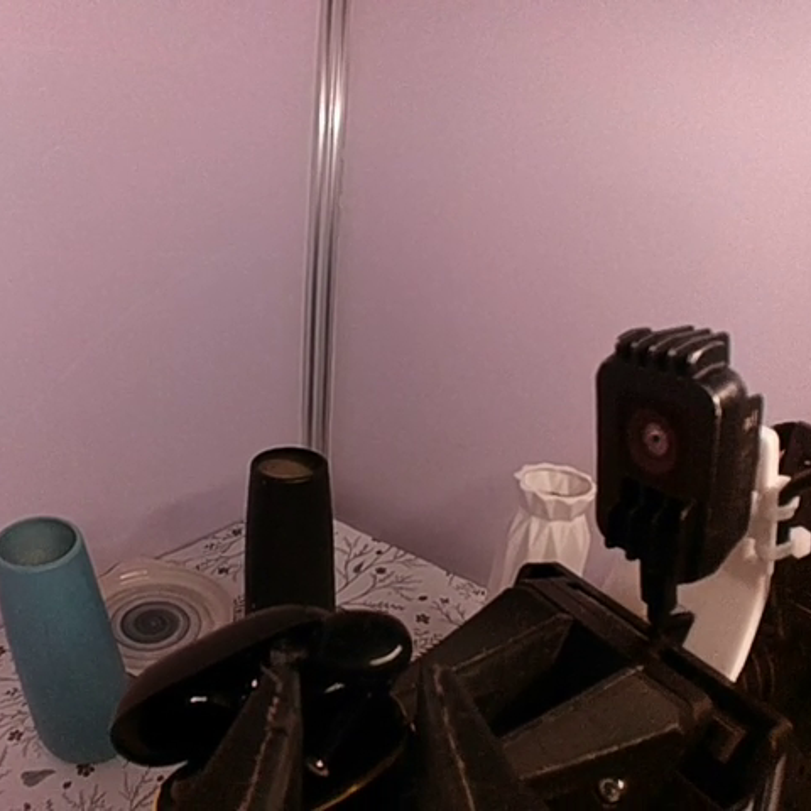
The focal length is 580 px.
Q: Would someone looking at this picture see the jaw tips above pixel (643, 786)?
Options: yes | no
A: yes
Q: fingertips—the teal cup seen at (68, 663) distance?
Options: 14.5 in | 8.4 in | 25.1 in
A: 14.5 in
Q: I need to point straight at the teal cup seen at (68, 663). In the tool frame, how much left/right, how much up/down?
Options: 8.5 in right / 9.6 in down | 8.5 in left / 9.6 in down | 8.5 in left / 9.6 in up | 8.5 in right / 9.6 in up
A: 8.5 in left / 9.6 in down
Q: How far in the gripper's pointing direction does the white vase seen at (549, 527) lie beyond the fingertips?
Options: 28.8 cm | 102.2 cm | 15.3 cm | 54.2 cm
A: 28.8 cm
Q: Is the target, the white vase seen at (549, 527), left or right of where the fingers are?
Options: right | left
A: right
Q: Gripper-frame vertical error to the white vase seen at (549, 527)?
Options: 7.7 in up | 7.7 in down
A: 7.7 in down
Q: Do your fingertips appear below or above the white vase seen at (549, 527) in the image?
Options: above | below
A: below
